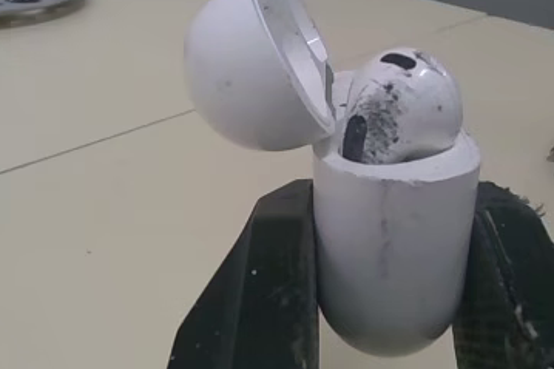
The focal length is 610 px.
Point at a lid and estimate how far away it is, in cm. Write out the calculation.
Pixel: (258, 73)
Endpoints: (194, 106), (320, 37)
Size in pixels = sqrt((320 - 194)^2 + (106 - 37)^2) = 144 px
Physical size ≈ 1.8 cm
Distance from the camera = focal length * physical size / size in pixels = 610 * 1.8 / 144 = 7.6 cm
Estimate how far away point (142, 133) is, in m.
0.31
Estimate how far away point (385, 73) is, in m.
0.07
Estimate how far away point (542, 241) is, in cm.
7.2
